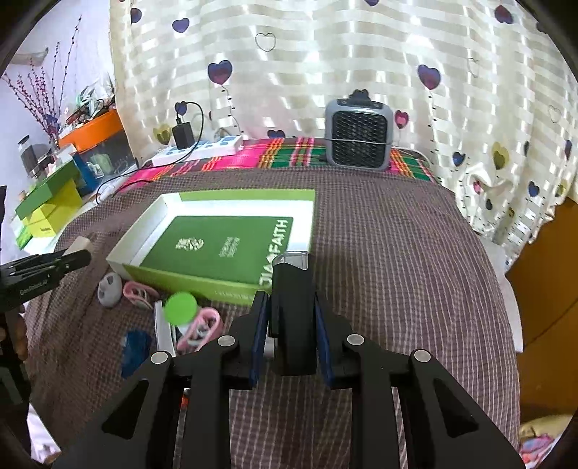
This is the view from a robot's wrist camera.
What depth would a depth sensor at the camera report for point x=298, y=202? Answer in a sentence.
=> In this image, the depth of point x=298, y=202 is roughly 27.7 cm.
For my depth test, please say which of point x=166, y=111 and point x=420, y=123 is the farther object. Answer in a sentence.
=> When point x=166, y=111 and point x=420, y=123 are compared by camera distance, the farther is point x=166, y=111.
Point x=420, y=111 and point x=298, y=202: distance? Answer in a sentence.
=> In the real scene, point x=420, y=111 and point x=298, y=202 are separated by 41.3 cm, point to point.
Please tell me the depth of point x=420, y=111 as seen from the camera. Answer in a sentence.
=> Point x=420, y=111 has a depth from the camera of 38.9 cm.
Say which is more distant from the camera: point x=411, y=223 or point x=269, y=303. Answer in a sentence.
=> Ranking point x=411, y=223 and point x=269, y=303 by depth, the farther comes out as point x=411, y=223.
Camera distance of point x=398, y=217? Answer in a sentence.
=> The camera is separated from point x=398, y=217 by 27.3 cm.
